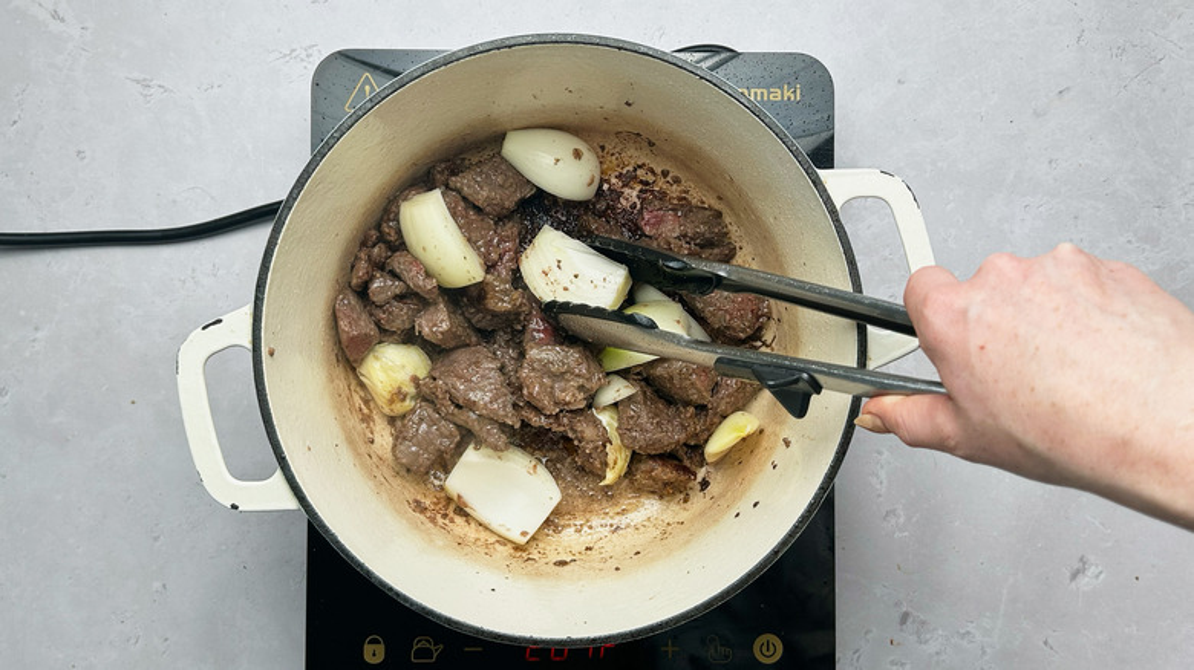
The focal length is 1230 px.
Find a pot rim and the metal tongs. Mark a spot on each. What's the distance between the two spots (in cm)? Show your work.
Pot rim: pixel (306, 179), depth: about 51.4 cm
Metal tongs: pixel (734, 358), depth: about 52.1 cm
Offset across the image: about 19.4 cm
Depth offset = 52.1 - 51.4 = 0.7 cm
Distance = sqrt(offset across the image^2 + depth offset^2) = sqrt(19.4^2 + 0.7^2) = 19.4 cm
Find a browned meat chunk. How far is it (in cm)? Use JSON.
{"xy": [686, 228], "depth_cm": 63.2}
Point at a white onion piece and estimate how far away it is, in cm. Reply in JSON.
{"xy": [504, 490], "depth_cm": 61.5}
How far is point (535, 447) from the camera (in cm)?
63.2
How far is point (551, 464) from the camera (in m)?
0.635
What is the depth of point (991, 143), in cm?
66.4
